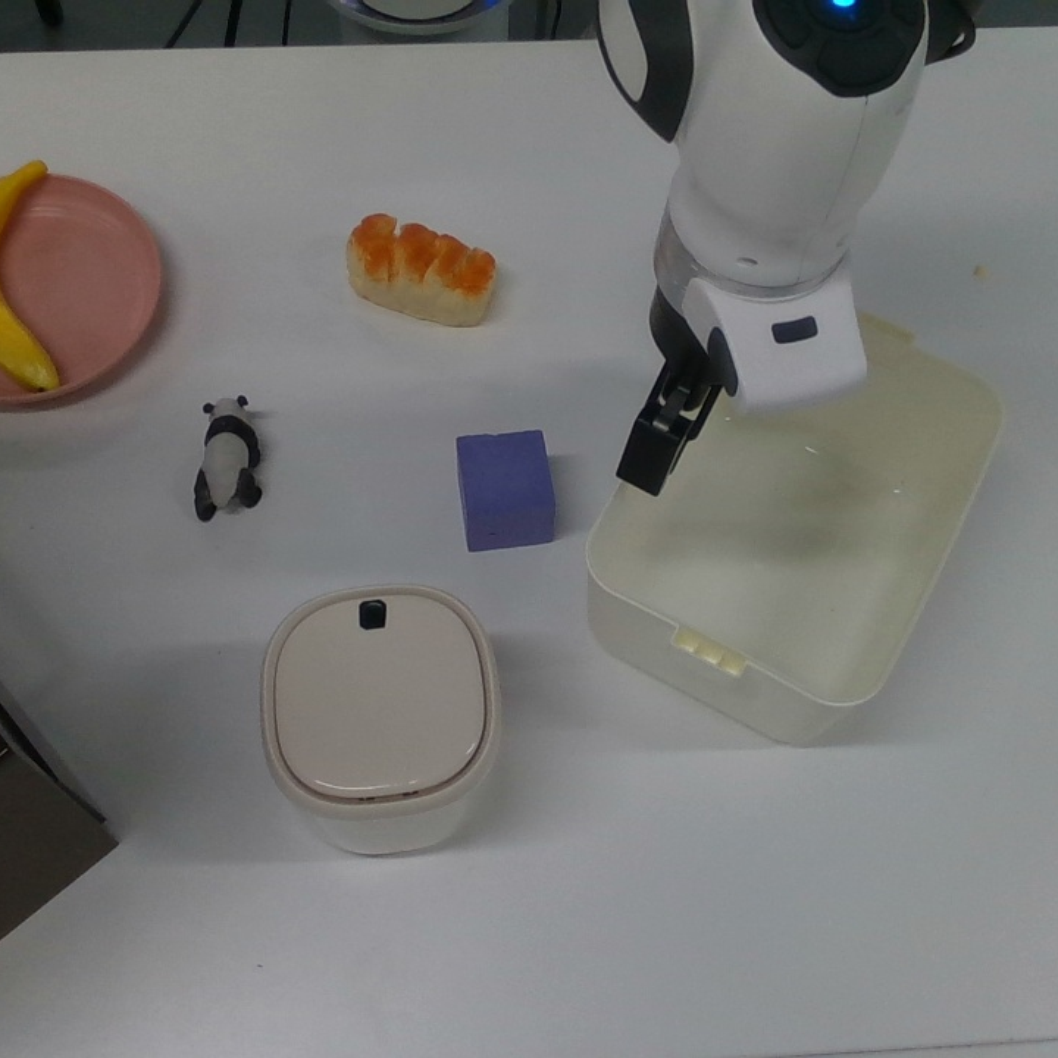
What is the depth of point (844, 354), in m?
0.610
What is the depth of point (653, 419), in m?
0.698
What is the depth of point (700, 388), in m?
0.704
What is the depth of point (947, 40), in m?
0.597
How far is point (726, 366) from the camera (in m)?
0.610
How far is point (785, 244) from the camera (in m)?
0.571
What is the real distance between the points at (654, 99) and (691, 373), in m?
0.160
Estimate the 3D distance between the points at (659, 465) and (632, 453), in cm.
1.6
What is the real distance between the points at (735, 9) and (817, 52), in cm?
3.8
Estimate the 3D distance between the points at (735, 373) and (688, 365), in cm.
8.0
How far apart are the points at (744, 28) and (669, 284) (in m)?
0.157
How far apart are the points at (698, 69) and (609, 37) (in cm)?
7.6
